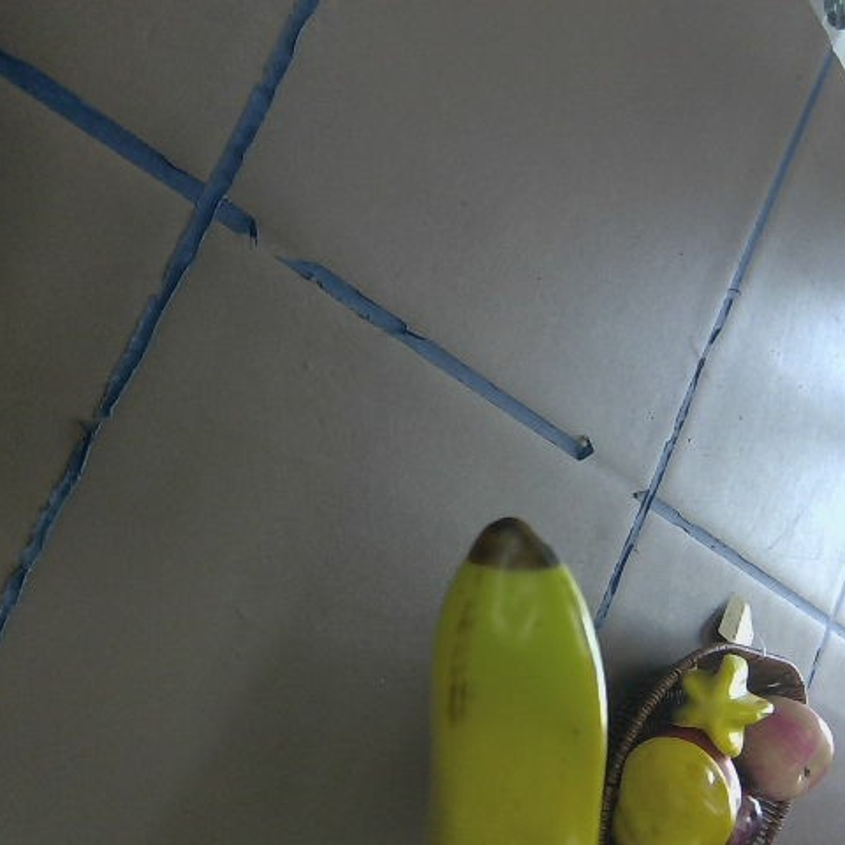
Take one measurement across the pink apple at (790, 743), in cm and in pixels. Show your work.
Physical size ≈ 8.6 cm
Opposite edges: (755, 793), (813, 711)
Apparent size = √((813 − 755)² + (793 − 711)²) = 100 px
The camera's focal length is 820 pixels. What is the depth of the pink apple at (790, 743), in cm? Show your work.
Depth = focal length × physical size / apparent size = 820 × 8.6 / 100 = 70.5 cm
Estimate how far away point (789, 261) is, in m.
0.671
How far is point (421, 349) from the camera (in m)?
0.442
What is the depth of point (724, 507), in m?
0.676
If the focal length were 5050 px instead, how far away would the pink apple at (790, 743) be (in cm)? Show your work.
Depth = focal length × physical size / apparent size = 5050 × 8.6 / 100 = 434.3 cm
